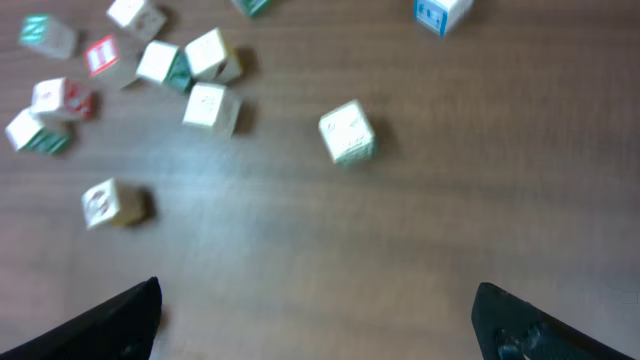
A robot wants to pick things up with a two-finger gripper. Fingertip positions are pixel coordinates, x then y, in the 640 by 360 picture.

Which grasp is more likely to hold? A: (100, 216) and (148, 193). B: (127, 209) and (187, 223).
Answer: A

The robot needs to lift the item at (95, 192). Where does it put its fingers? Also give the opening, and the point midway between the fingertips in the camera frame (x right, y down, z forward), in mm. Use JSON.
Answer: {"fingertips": [[116, 165], [133, 247]], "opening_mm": 78, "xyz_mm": [-171, 23, 286]}

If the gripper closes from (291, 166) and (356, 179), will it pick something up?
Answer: No

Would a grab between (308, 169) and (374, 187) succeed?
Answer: No

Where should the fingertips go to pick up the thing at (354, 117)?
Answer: [[318, 152], [382, 124]]

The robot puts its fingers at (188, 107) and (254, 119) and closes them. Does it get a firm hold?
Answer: Yes

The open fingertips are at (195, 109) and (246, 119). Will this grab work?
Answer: Yes

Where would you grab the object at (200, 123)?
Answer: [[181, 132], [260, 96]]

